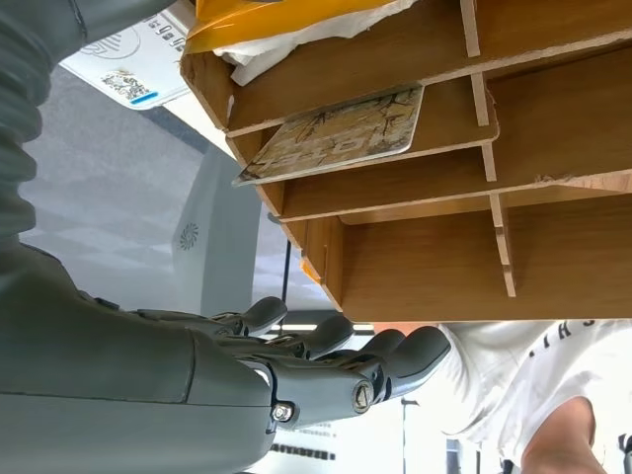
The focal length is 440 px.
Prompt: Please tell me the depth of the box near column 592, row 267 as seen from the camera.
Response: The camera is 7.9 inches from the box near column 592, row 267.

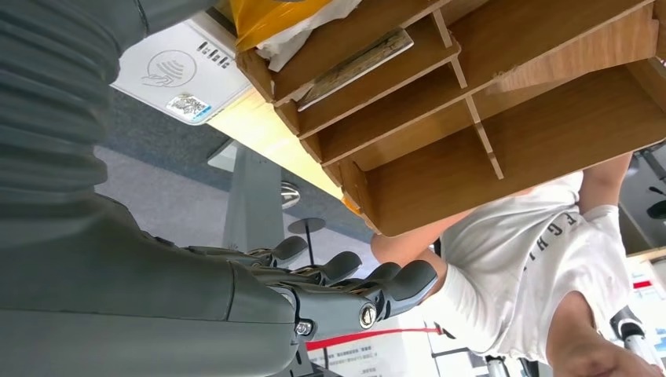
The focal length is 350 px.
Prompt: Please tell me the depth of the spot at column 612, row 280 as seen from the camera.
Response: The camera is 27.3 inches from the spot at column 612, row 280.

